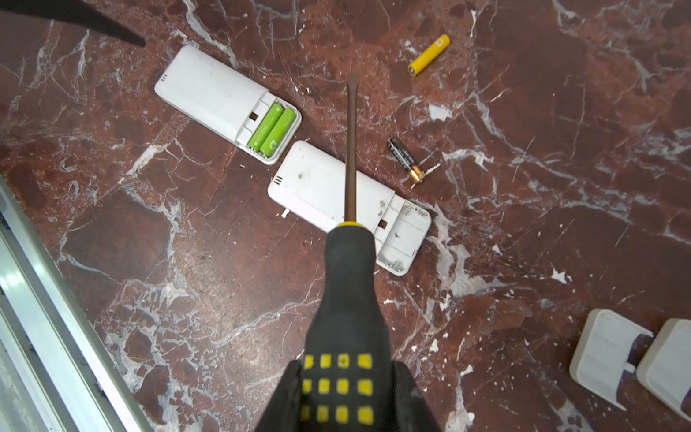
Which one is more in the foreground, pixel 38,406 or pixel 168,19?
Pixel 38,406 is closer to the camera.

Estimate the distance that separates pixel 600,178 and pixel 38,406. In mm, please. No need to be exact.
Roughly 489 millimeters in a straight line.

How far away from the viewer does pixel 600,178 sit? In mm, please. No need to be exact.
Estimated at 247 millimeters.

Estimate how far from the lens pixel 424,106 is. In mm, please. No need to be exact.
264 millimeters or so.

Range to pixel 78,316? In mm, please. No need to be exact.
Pixel 78,316 sits about 253 millimeters away.

